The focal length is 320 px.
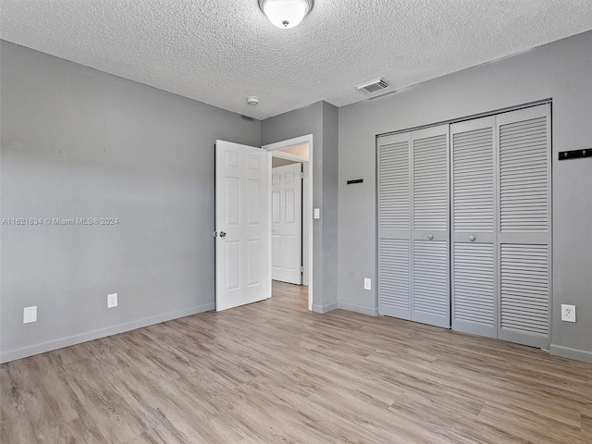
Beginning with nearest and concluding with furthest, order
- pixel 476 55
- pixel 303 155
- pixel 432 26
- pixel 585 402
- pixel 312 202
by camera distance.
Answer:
1. pixel 585 402
2. pixel 432 26
3. pixel 476 55
4. pixel 312 202
5. pixel 303 155

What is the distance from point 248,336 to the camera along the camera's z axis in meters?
3.04

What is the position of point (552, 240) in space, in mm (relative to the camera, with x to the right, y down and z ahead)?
(2081, 154, 2602)

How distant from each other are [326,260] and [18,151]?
10.1 ft

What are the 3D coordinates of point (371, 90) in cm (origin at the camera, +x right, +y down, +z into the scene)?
(82, -143, 348)

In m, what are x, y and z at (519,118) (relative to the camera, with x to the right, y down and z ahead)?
(1.94, -0.90, 2.79)

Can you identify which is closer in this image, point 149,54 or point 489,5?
point 489,5

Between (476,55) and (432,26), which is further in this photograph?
(476,55)

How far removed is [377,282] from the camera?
372cm

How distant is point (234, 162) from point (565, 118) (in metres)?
3.25

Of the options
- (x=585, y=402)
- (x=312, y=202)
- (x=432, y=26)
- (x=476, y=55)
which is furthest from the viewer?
(x=312, y=202)

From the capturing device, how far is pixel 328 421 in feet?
5.80

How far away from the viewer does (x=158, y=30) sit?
2381 millimetres

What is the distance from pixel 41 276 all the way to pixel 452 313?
3742mm

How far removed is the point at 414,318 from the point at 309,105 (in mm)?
2749

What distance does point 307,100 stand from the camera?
3.80 metres

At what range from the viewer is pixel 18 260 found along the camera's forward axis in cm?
256

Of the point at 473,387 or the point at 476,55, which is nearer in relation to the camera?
the point at 473,387

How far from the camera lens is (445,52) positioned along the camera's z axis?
2719mm

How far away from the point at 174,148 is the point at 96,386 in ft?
7.89

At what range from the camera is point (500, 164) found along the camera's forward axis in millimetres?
2879

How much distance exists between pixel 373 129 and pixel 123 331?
11.2 ft

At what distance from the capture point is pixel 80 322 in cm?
289
